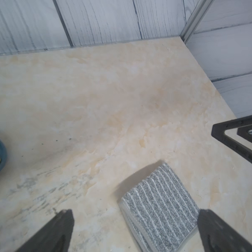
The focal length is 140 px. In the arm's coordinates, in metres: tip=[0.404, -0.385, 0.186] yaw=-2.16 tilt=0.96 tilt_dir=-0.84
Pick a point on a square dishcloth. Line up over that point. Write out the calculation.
Square dishcloth: at (160, 209)
Going straight down, the gripper lands at: (96, 204)
Error right in the picture ~ 0.120 m
Error up in the picture ~ -0.009 m
Picture right, in the arm's axes = (cos(yaw), sin(yaw)) = (cos(-2.16), sin(-2.16)) = (-0.556, -0.831)
Picture up, in the arm's axes = (-sin(yaw), cos(yaw)) = (0.831, -0.556)
Move = error right * picture right + error up * picture up = 0.120 * (-0.556, -0.831) + (-0.009) * (0.831, -0.556) = (-0.074, -0.095) m
Target = tip + move = (0.404, -0.385) + (-0.074, -0.095) = (0.330, -0.480) m
Distance to move = sqrt((-0.074)**2 + (-0.095)**2) = 0.120 m
Lined up before moving (within 0.02 m)? 0.120 >= 0.02, so no
